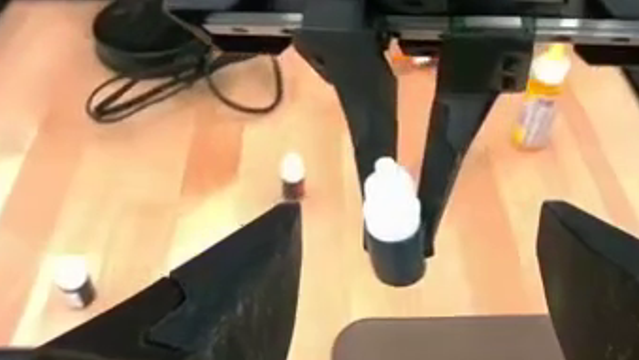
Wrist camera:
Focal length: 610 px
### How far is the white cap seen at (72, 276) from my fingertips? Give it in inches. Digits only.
15.4

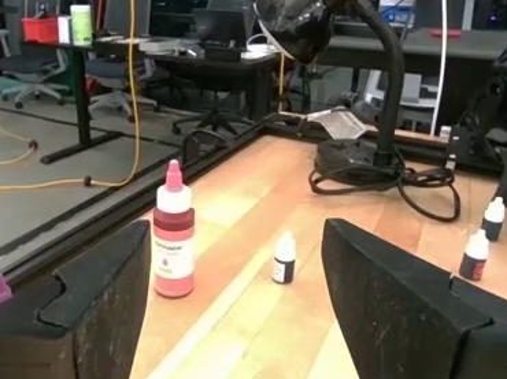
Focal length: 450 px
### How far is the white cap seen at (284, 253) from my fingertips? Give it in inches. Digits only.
11.8

